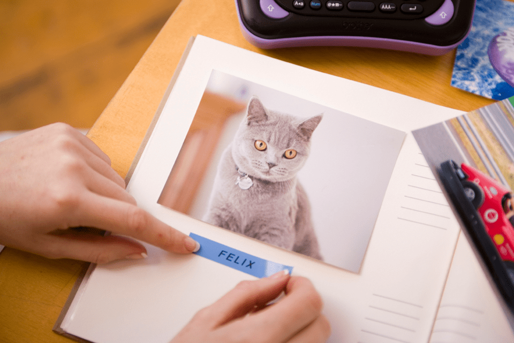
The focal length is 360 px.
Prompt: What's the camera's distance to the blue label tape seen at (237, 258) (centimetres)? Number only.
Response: 23.8

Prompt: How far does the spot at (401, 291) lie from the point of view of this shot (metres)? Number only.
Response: 0.234

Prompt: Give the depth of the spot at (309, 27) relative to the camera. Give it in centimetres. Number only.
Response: 25.4

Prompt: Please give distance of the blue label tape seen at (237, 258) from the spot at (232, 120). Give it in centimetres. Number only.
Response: 9.7

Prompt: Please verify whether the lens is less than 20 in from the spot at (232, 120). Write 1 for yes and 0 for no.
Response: 1

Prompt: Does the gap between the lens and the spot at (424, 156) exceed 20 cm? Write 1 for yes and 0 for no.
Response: 1

